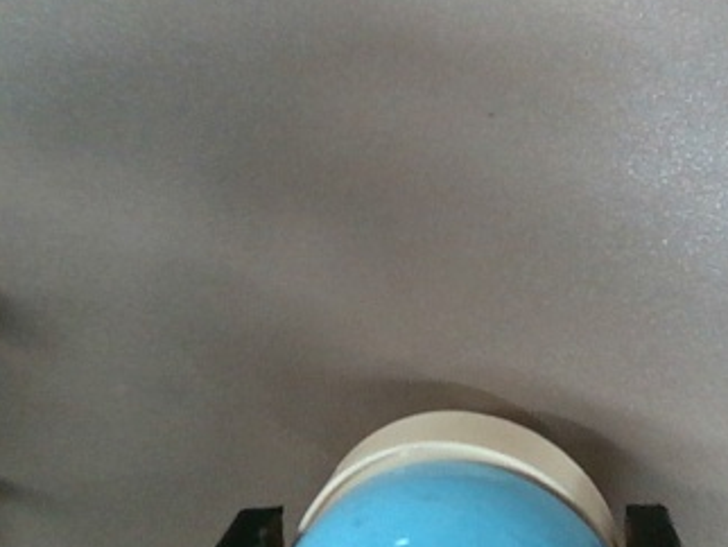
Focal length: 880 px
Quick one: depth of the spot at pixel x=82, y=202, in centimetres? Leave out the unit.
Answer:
17.1
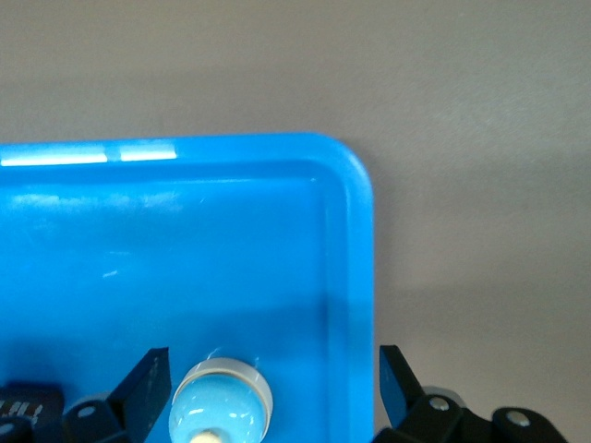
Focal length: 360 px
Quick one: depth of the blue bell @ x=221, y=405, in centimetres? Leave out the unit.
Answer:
21.0
